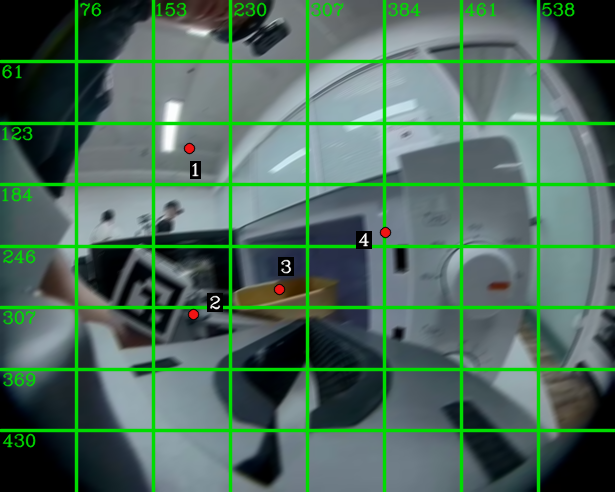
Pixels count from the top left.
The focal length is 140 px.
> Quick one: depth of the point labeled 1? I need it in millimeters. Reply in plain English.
Measured from the camera, the point labeled 1 is 2432mm away.
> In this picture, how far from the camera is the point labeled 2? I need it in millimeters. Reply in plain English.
The distance between the lens and the point labeled 2 is 117mm.
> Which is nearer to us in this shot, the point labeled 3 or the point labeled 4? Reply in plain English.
Looking at the point labeled 3 and the point labeled 4, what sits nearer the lens is the point labeled 4.
